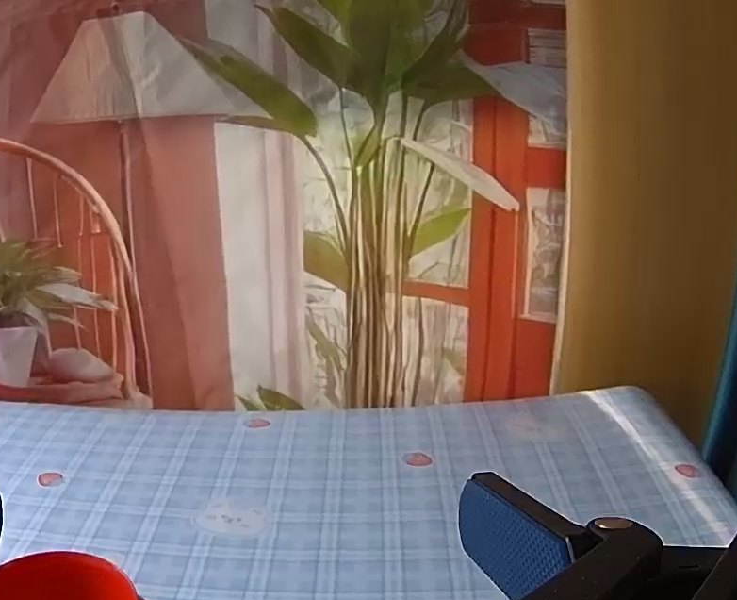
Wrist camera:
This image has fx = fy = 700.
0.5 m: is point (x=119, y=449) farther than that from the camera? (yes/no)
yes

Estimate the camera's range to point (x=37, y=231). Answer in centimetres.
81.6 cm.

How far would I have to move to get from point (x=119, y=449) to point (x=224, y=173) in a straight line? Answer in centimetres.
The distance is about 33.2 cm.

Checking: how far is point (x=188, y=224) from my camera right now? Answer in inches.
Estimated at 32.0 in.

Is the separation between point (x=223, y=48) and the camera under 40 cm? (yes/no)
no

